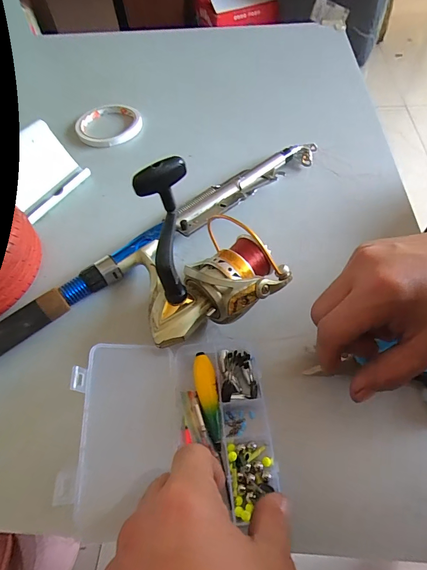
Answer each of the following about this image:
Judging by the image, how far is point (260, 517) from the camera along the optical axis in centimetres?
17.3

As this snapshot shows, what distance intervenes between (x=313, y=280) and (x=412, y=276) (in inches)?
5.54

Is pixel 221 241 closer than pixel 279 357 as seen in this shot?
No

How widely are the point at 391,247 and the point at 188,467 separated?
171 mm

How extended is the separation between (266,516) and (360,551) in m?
0.092

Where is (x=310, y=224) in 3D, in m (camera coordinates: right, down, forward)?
(0.102, -0.063, 0.356)

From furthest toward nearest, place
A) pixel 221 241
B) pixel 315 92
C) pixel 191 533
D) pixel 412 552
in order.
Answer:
pixel 315 92, pixel 221 241, pixel 412 552, pixel 191 533

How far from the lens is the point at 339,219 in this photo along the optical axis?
357 mm

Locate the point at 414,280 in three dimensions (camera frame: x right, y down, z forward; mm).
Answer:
(112, -2, 188)

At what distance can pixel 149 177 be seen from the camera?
0.238m

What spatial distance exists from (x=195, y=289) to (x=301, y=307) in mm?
103

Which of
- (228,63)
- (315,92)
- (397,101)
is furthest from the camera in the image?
(397,101)

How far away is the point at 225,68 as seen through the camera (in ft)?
2.341

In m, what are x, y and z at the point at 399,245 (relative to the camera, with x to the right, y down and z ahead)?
(0.114, -0.024, 0.207)

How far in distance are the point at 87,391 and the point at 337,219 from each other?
0.289 meters

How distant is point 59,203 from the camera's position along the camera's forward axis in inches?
15.09

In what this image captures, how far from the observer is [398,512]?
0.225m

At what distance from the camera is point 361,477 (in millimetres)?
239

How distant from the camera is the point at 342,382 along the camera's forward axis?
0.268 m

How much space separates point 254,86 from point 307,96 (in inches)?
5.05

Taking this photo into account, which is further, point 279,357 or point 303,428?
point 279,357

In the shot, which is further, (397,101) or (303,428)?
(397,101)

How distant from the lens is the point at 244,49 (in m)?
0.659
